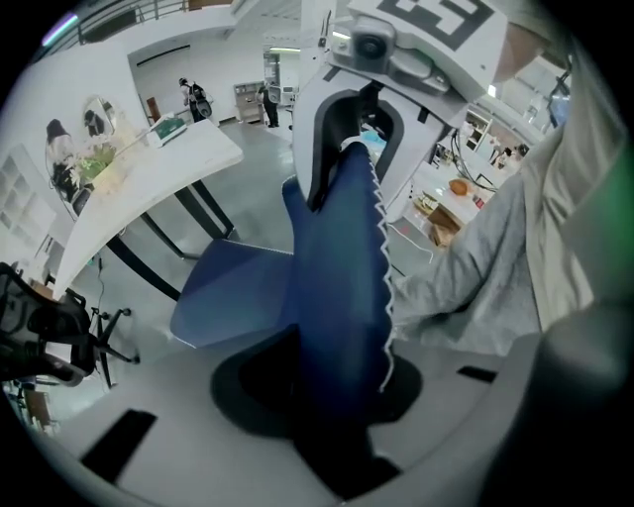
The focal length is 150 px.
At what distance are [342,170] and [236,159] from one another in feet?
0.941

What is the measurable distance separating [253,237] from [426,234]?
5.161 ft

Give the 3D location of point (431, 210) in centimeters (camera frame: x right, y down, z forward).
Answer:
(133.4, -49.3, 142.7)

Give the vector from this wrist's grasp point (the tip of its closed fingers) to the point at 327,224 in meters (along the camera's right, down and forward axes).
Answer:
(0.001, -0.075, 0.002)

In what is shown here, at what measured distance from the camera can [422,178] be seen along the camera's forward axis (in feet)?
3.408

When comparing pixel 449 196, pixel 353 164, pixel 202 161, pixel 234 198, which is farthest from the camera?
pixel 234 198

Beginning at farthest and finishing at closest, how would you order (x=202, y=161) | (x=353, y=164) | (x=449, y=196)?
(x=449, y=196)
(x=202, y=161)
(x=353, y=164)

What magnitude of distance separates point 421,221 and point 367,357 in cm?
174.0

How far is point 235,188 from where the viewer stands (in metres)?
1.352

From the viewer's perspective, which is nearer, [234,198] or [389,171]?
[389,171]

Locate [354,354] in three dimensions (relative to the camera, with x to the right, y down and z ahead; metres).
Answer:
(0.021, 0.055, 0.071)

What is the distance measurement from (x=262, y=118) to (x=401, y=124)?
220.17 inches

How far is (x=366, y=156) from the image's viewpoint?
4.40 inches

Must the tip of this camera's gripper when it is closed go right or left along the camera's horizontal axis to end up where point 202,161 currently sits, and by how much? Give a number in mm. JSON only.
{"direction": "left", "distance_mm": 256}

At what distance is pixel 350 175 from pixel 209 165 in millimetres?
305

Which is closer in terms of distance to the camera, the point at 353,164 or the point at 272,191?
the point at 353,164

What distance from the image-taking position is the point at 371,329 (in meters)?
0.071

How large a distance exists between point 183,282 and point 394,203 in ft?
5.315

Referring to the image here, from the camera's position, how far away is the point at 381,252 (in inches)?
3.21

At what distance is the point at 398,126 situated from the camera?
0.072m

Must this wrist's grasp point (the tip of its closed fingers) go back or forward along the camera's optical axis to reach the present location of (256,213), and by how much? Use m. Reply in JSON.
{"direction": "forward", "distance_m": 1.067}

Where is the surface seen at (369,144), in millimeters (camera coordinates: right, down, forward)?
(603, -1204, 1374)

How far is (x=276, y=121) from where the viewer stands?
10.577ft

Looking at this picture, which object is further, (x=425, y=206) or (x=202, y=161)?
(x=425, y=206)

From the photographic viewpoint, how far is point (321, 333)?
93 mm

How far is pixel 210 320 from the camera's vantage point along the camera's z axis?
35.9 cm

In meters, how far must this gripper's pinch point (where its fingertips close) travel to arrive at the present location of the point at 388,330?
0.052
